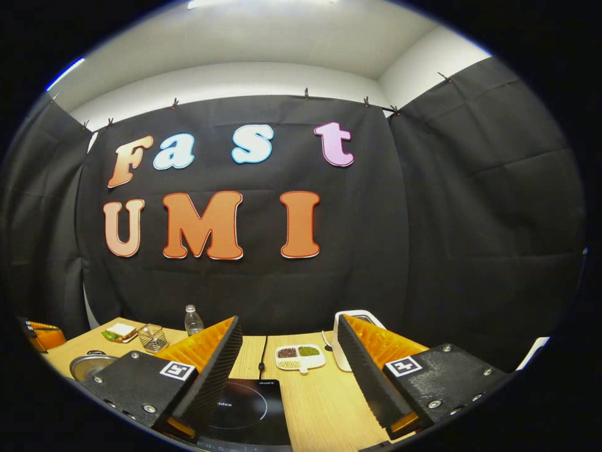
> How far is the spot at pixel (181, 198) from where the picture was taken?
It's roughly 72.2 centimetres from the lens.
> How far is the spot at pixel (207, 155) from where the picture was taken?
It's roughly 76.9 centimetres from the lens.
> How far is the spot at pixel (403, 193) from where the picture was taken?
It's roughly 89.9 centimetres from the lens.
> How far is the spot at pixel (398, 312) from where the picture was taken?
It's roughly 84.0 centimetres from the lens.
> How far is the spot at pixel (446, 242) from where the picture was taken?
It's roughly 67.2 centimetres from the lens.
